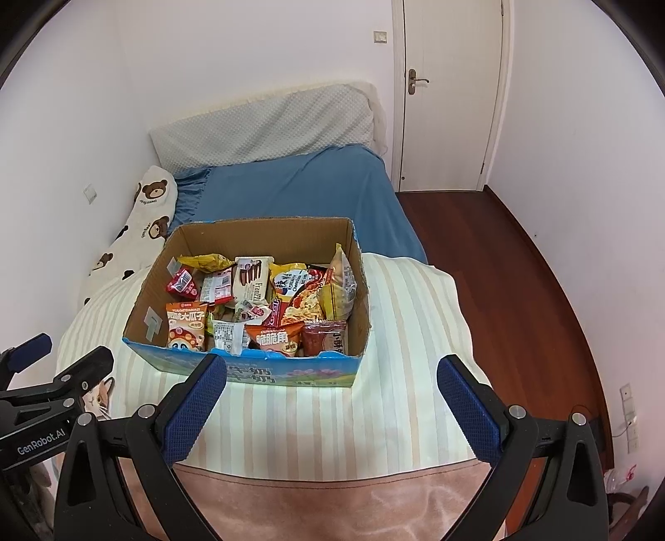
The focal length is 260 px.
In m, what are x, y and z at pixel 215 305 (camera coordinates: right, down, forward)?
(-0.187, 0.039, 0.389)

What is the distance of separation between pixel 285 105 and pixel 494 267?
1.670 metres

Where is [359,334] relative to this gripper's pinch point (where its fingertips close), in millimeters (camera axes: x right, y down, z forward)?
(37, 32, 198)

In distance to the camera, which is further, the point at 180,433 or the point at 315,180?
the point at 315,180

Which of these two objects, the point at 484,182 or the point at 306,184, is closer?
the point at 306,184

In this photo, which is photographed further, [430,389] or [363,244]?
[363,244]

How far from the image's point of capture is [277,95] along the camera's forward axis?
122.9 centimetres

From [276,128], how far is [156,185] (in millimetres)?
825

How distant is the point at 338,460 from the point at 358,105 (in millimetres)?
1695

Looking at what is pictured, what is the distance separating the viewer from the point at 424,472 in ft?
0.892

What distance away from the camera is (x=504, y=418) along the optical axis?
0.061 m

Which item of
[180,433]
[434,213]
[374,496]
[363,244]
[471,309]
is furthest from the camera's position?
[434,213]

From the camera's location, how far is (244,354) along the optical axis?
0.262 m

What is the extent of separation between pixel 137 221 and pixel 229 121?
83.3 cm

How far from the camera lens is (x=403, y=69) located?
1163mm

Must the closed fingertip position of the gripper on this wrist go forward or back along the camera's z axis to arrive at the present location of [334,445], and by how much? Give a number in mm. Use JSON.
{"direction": "forward", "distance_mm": 173}

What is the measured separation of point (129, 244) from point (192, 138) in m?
0.844

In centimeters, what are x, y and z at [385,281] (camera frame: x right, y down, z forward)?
(10.5, 0.0, 47.8)

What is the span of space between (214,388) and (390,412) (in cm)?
30.1

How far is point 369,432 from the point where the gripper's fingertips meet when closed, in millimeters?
258

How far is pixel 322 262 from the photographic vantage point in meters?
0.492

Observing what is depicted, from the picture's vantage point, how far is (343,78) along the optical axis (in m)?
1.218

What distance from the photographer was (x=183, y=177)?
1430 mm

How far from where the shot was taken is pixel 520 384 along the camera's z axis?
3.131ft

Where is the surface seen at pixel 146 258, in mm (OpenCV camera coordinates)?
(-880, -113, 1000)

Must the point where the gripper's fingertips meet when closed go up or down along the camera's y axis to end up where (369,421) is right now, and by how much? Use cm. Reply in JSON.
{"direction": "down", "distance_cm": 16.1}

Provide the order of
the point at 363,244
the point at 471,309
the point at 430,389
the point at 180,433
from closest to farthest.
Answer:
the point at 180,433 → the point at 430,389 → the point at 363,244 → the point at 471,309
